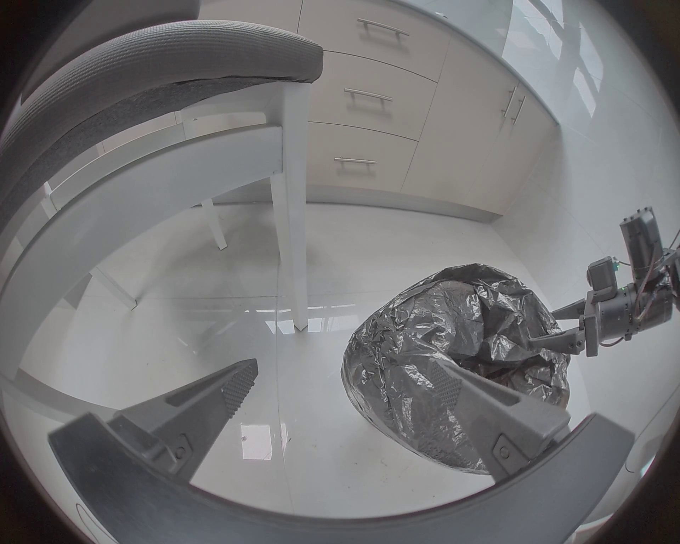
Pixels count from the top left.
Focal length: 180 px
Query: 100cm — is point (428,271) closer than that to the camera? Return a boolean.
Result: true
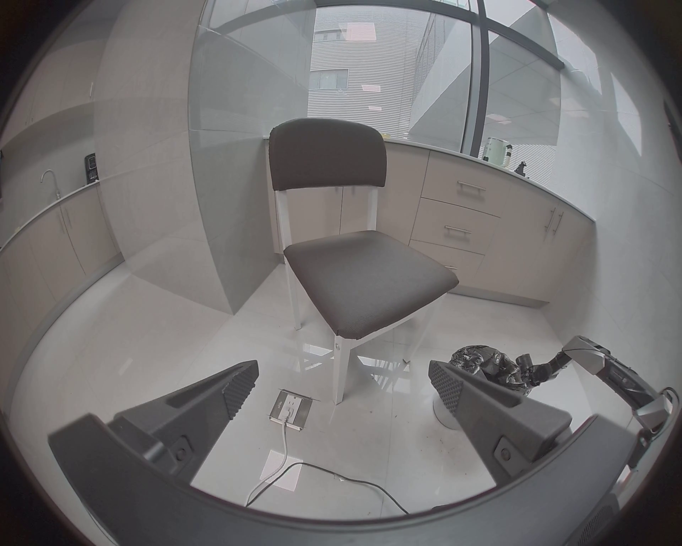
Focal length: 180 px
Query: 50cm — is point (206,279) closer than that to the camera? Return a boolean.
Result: false
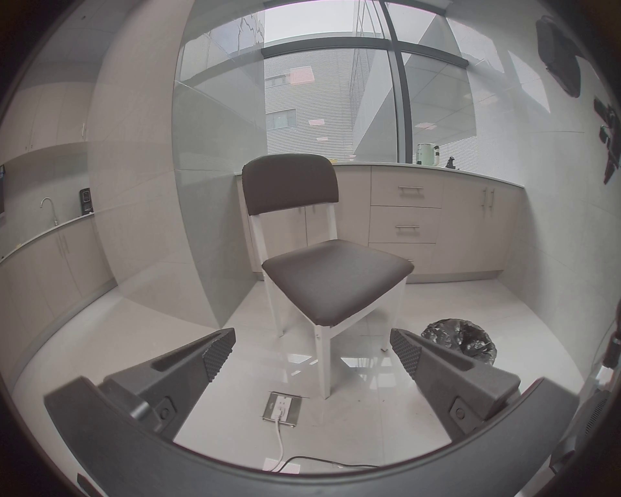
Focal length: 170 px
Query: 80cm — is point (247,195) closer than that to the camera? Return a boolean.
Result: true
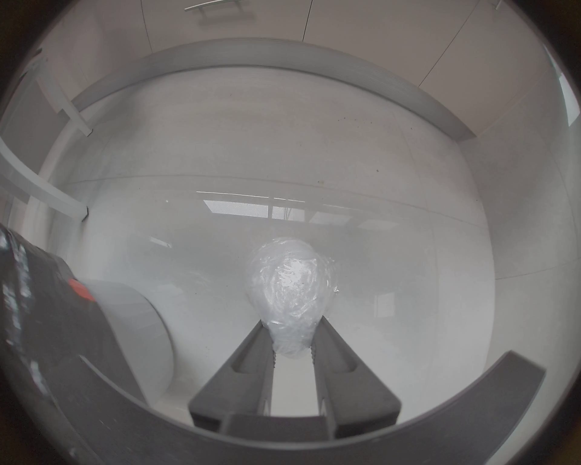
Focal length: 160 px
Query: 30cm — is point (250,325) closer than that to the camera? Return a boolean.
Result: true
